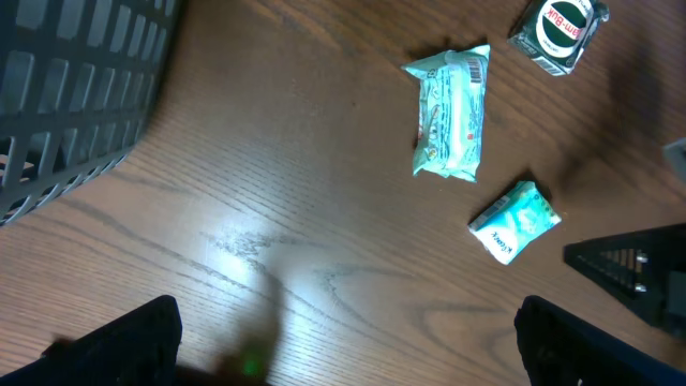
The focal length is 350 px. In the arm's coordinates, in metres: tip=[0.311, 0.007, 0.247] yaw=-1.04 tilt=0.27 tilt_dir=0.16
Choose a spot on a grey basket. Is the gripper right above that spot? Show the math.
Grey basket: at (84, 47)
Going straight down, the gripper lands at: (319, 175)
Offset right in the picture ≈ -0.118 m
Offset up in the picture ≈ 0.088 m
Picture right, in the arm's axes = (cos(yaw), sin(yaw)) = (cos(-1.04), sin(-1.04)) = (0.506, -0.862)
Picture up, in the arm's axes = (-sin(yaw), cos(yaw)) = (0.862, 0.506)
Move = offset right × picture right + offset up × picture up = -0.118 × (0.506, -0.862) + 0.088 × (0.862, 0.506) = (0.016, 0.146) m
Goal = tip + move = (0.311, 0.007) + (0.016, 0.146) = (0.327, 0.153) m
Length of the move = √(0.016² + 0.146²) = 0.147 m
Lined up (within 0.02 m)? 0.147 ≥ 0.02, so no
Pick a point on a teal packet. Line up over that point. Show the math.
Teal packet: at (451, 73)
Going straight down, the gripper lands at: (319, 175)
Offset right in the picture ≈ 0.113 m
Offset up in the picture ≈ 0.095 m
Picture right, in the arm's axes = (cos(yaw), sin(yaw)) = (cos(-1.04), sin(-1.04)) = (0.506, -0.862)
Picture up, in the arm's axes = (-sin(yaw), cos(yaw)) = (0.862, 0.506)
Move = offset right × picture right + offset up × picture up = 0.113 × (0.506, -0.862) + 0.095 × (0.862, 0.506) = (0.139, -0.049) m
Goal = tip + move = (0.311, 0.007) + (0.139, -0.049) = (0.450, -0.042) m
Length of the move = √(0.139² + (-0.049)²) = 0.147 m
Lined up before moving (within 0.02 m)? 0.147 ≥ 0.02, so no
